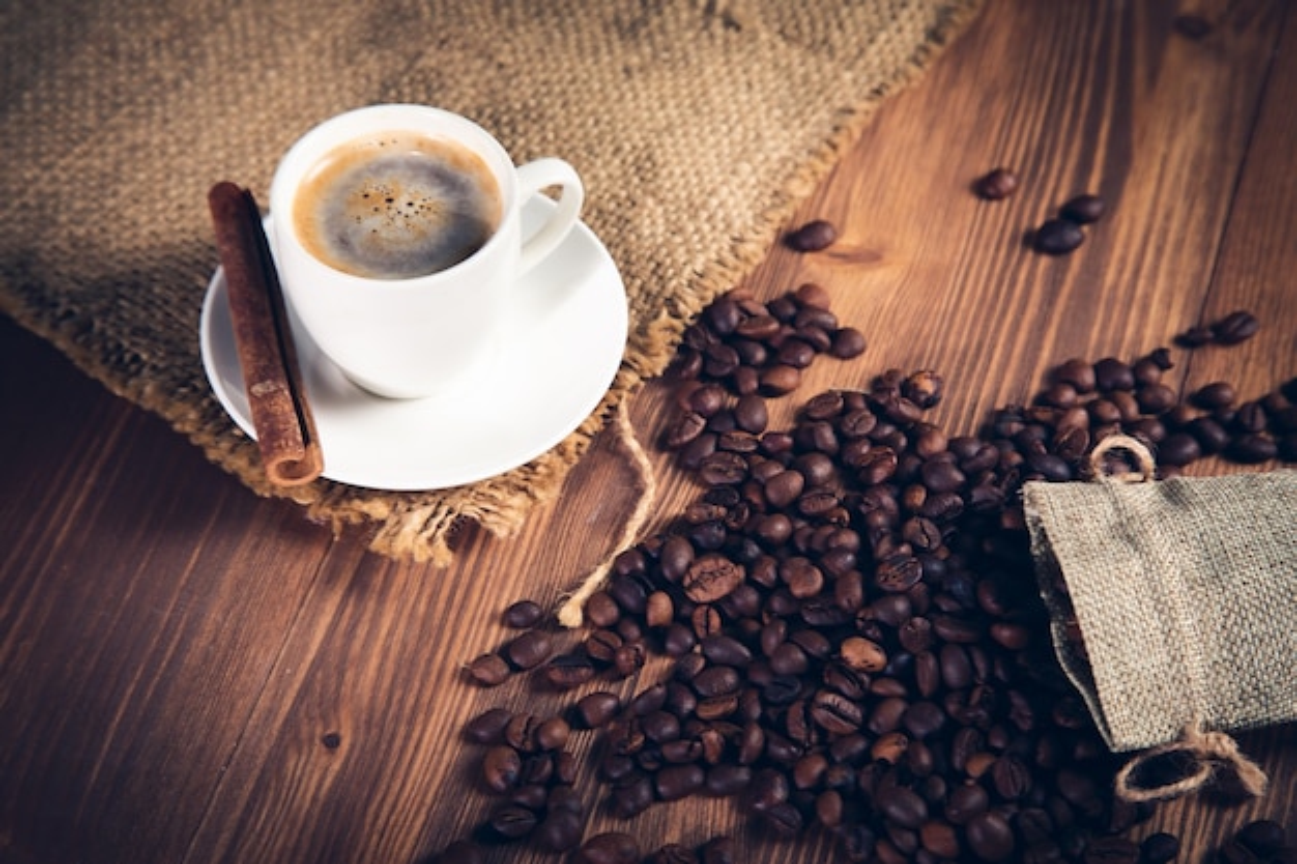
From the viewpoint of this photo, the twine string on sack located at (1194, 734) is 49.1 cm away.
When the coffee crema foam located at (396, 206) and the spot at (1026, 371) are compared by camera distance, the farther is the spot at (1026, 371).
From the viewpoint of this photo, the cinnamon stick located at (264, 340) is 48.5 cm away.
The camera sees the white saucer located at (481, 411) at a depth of 51.5 cm.
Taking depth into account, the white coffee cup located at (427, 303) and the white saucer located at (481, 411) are 5.6 cm apart.
